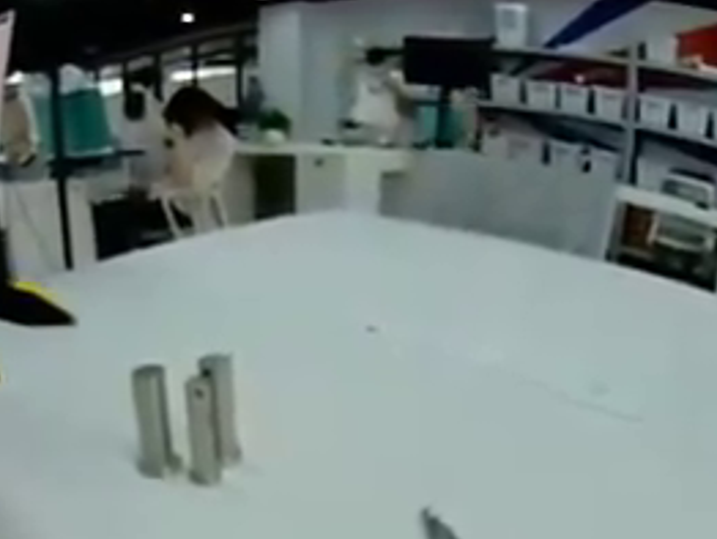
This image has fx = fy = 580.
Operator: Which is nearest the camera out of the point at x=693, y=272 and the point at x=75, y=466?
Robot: The closer one is the point at x=75, y=466.
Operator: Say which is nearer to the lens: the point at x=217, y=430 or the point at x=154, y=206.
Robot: It's the point at x=217, y=430.
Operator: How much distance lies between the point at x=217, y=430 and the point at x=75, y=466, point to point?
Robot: About 0.10m.
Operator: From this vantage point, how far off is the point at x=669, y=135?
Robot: Around 4.43m.
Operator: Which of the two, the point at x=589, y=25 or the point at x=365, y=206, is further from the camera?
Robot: I'd go with the point at x=589, y=25.
